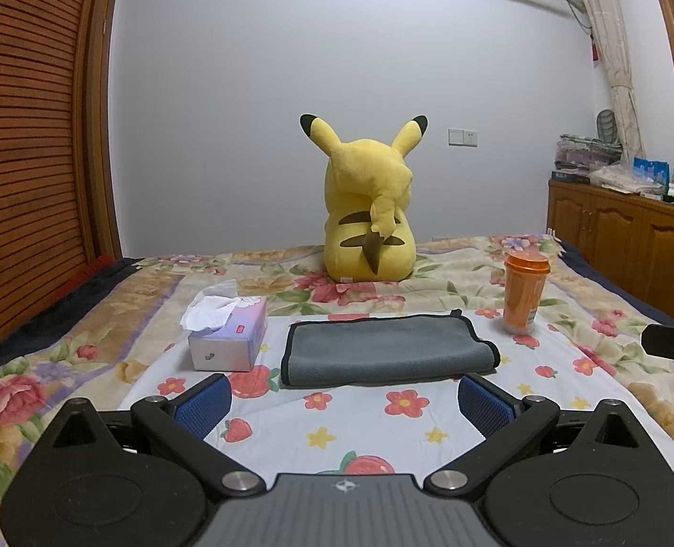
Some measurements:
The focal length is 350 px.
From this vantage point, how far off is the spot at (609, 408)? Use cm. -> 7
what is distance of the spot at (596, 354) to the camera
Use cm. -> 50
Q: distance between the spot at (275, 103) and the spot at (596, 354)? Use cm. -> 175
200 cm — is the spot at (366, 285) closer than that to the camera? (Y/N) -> Y.
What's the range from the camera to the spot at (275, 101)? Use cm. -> 167
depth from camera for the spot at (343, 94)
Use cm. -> 168
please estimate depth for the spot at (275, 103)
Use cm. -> 167
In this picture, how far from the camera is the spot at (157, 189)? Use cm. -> 176
